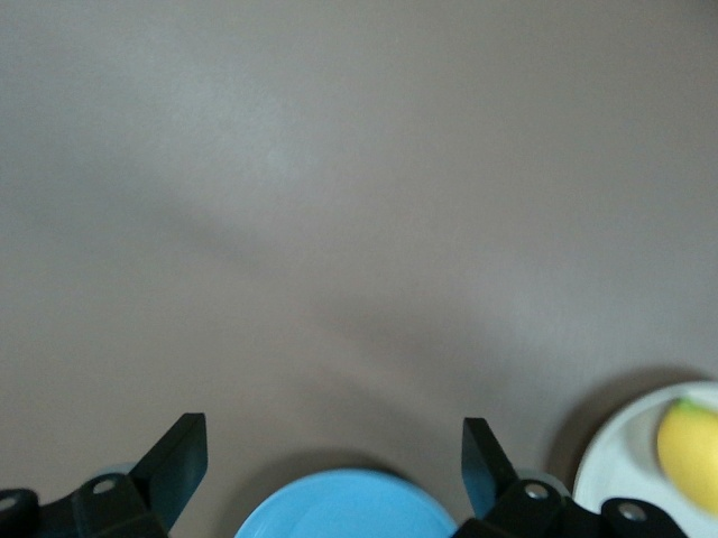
Relative to the camera, the spot at (191, 271) sits at a depth of 0.344 meters.
Between the spot at (229, 244) and the spot at (203, 447), the object deeper in the scene is the spot at (229, 244).
The image puts the spot at (34, 374) at a depth of 0.349 meters.
